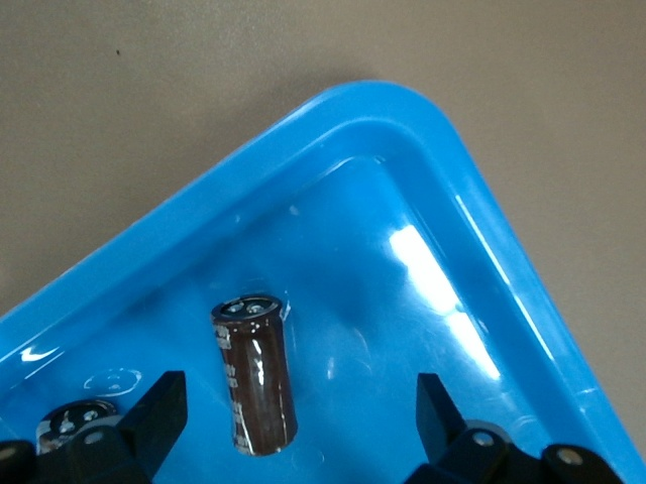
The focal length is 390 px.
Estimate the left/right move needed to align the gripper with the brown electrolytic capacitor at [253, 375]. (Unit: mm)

left by 18 millimetres

